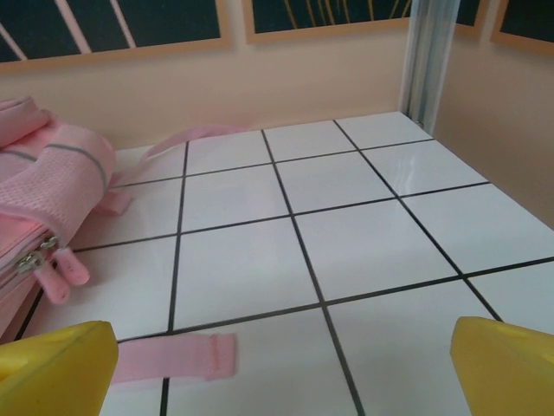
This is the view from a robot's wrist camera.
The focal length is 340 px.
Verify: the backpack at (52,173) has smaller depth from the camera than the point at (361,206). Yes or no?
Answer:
yes
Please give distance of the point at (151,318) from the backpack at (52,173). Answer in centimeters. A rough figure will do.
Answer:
12 cm
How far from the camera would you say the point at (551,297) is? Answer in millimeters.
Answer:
217 mm
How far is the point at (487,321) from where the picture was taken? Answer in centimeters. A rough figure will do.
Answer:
8 cm
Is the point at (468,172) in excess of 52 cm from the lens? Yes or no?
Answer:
no
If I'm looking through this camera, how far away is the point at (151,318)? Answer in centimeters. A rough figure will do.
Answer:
23 cm
